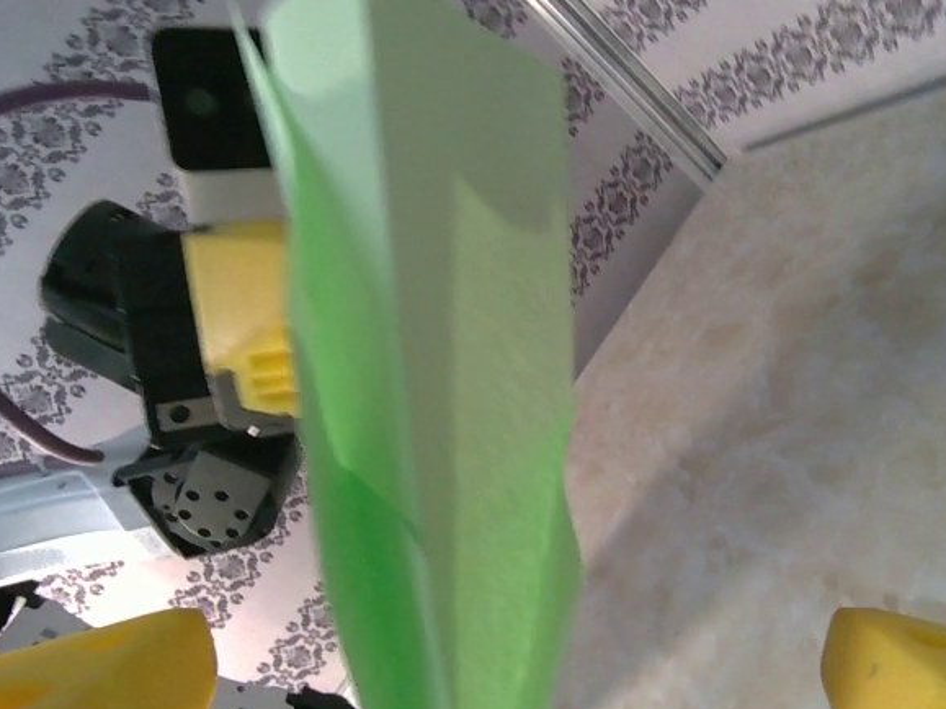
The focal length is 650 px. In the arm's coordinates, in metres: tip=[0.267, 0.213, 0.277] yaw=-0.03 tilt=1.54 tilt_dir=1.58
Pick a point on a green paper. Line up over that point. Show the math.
Green paper: pixel (383, 325)
Spot straight below the gripper: below the image
Gap right in the image ~ 0.012 m
Gap up in the image ~ 0.035 m
Image right, in the arm's axes = (cos(yaw), sin(yaw)) = (cos(-0.03), sin(-0.03)) = (1.000, -0.030)
Image up, in the arm's axes = (-sin(yaw), cos(yaw)) = (0.030, 1.000)
Move = gap right * image right + gap up * image up = 0.012 * (1.000, -0.030) + 0.035 * (0.030, 1.000) = (0.013, 0.035) m
New position = tip + move = (0.267, 0.213) + (0.013, 0.035) = (0.280, 0.248) m
Distance to move = sqrt(0.013**2 + 0.035**2) = 0.037 m
Lined up already (within 0.02 m)? 0.037 >= 0.02, so no
